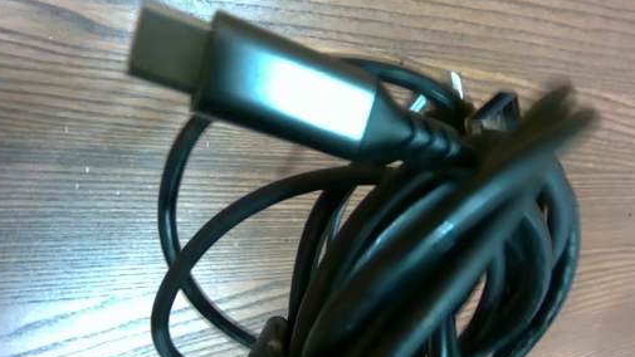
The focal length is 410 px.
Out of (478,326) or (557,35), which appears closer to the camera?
(478,326)

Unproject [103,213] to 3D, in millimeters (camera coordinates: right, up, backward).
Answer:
(-120, -19, -226)

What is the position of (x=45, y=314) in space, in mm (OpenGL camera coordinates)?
(-156, -78, -228)

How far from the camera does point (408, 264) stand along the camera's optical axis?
75 millimetres

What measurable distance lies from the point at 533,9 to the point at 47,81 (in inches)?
13.00

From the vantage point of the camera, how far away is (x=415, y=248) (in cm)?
7.5

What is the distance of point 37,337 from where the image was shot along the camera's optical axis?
229mm

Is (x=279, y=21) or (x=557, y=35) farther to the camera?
(x=557, y=35)

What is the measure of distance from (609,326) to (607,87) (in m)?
0.340

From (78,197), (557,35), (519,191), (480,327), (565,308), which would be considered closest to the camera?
(519,191)

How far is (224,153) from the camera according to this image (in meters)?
0.246

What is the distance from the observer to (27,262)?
0.216 m

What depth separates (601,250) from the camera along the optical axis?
0.468 meters

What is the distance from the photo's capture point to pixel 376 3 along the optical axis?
0.260 meters

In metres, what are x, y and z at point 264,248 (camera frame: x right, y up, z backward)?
(-0.036, -0.048, -0.277)

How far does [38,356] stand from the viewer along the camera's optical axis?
23.3 cm

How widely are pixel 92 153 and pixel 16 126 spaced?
35mm

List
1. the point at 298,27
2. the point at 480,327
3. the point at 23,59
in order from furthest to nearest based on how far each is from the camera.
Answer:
the point at 298,27
the point at 23,59
the point at 480,327

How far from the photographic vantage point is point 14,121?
196 mm

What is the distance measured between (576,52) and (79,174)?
38.7 centimetres

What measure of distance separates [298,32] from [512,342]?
7.87 inches

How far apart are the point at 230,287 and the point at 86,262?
9.0 cm
